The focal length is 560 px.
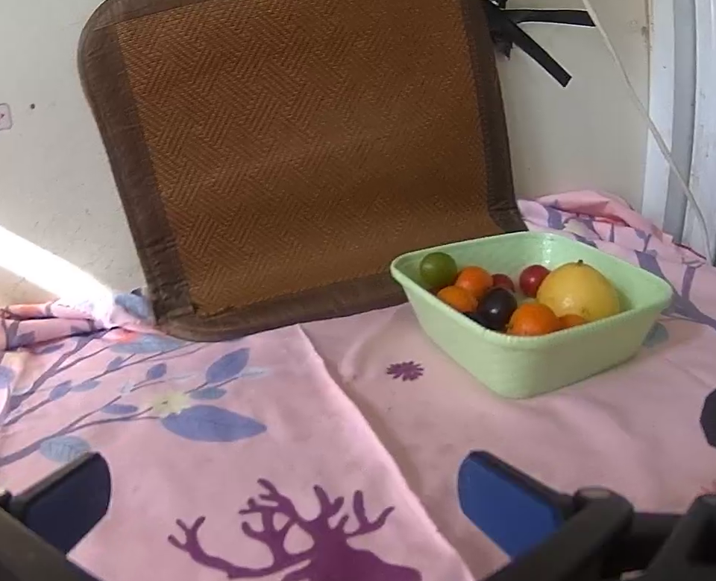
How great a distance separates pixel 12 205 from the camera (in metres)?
0.442

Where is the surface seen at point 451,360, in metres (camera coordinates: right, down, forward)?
(0.067, 0.049, 0.393)

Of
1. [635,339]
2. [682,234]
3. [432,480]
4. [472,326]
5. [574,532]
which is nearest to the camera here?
[574,532]

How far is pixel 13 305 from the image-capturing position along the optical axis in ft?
1.562

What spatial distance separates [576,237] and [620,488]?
0.359 metres

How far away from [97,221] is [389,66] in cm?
31.2

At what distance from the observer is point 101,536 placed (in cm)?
24.5

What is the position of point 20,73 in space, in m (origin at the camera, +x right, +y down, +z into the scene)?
(-0.291, -0.200, 0.400)

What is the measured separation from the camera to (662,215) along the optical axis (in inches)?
26.49

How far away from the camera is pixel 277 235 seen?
52.8 centimetres

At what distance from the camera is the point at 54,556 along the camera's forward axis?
6.6 centimetres

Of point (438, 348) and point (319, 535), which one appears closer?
point (319, 535)

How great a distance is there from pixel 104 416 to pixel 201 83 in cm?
29.4

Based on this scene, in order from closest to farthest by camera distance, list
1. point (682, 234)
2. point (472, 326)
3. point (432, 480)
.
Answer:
point (432, 480)
point (472, 326)
point (682, 234)

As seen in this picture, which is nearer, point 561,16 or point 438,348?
point 438,348

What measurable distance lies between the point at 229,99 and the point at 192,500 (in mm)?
346

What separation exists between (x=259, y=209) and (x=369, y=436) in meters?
0.275

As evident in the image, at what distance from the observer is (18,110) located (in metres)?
0.412

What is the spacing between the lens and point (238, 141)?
19.10 inches

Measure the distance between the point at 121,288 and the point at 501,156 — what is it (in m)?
0.416

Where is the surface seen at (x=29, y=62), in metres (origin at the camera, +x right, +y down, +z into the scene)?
(-0.282, -0.209, 0.400)

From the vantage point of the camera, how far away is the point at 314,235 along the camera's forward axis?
1.770 feet

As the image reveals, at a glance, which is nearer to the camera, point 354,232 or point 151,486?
point 151,486
